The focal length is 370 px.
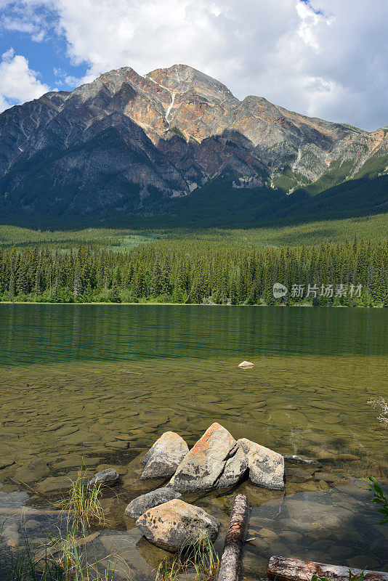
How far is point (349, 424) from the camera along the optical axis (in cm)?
1498

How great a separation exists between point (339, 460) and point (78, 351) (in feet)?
88.5

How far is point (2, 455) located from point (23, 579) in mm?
6451

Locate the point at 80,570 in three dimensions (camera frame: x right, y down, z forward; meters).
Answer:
(-1.77, 4.37, 5.78)

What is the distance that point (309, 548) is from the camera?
714cm

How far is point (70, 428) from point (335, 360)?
79.1ft

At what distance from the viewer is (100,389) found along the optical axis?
65.3 feet

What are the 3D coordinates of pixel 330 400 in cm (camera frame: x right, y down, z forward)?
(688, 556, 1872)

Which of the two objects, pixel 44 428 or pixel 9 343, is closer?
pixel 44 428

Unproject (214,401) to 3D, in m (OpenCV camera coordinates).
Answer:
(1.01, 5.42, 18.00)

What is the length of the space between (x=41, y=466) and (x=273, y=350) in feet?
94.8

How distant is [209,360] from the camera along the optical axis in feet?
99.6

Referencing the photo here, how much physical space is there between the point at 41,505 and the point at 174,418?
736 cm

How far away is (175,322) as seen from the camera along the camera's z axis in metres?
71.2

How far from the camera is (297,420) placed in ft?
51.0

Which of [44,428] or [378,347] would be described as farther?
[378,347]

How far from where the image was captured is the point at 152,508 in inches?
320

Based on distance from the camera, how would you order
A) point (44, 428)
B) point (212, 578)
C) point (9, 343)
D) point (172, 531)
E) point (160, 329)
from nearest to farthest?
point (212, 578)
point (172, 531)
point (44, 428)
point (9, 343)
point (160, 329)

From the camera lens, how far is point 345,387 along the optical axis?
21.6 m

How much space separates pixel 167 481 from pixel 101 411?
261 inches

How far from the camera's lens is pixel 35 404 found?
16656mm

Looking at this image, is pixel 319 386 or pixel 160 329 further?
pixel 160 329

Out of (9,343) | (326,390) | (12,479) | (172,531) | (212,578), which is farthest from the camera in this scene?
(9,343)
